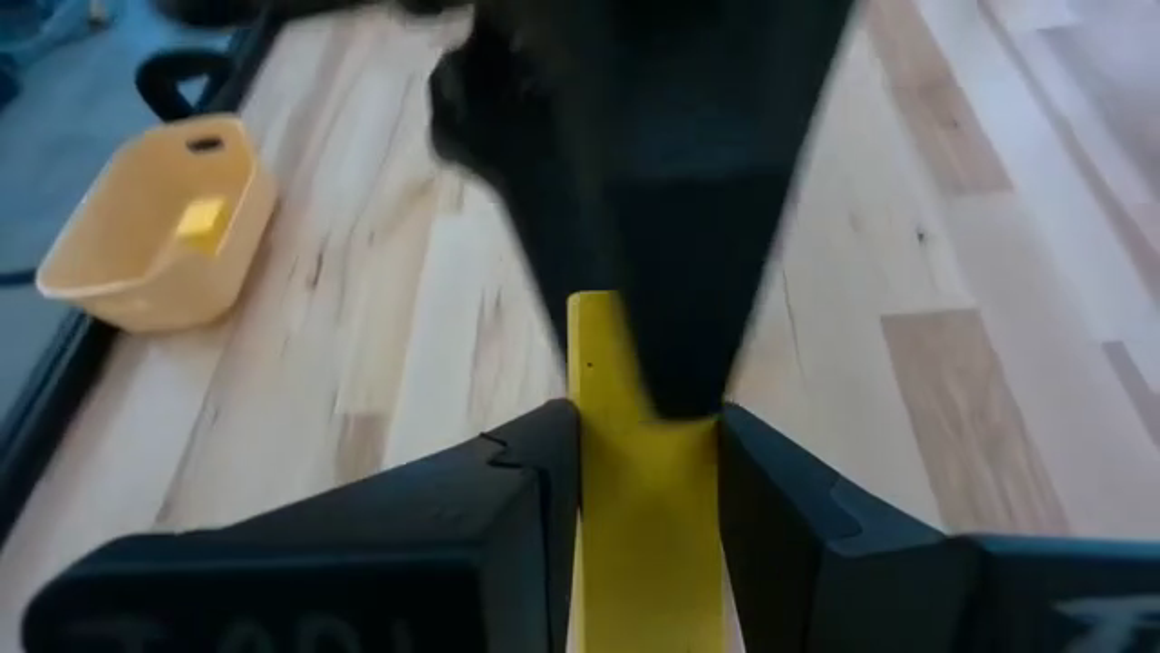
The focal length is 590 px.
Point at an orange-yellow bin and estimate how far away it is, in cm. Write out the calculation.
Pixel: (138, 225)
Opposite edges: (92, 186), (253, 253)
Size in the image = sqrt((253 - 92)**2 + (253 - 186)**2) = 174 px
True size ~ 12.0 cm
Depth = focal length * true size / size in the image = 590 * 12.0 / 174 = 40.7 cm
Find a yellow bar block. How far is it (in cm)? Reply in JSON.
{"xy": [649, 541], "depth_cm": 10.2}
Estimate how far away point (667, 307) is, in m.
0.083
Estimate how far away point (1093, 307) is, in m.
0.281
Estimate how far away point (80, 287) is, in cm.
37.6
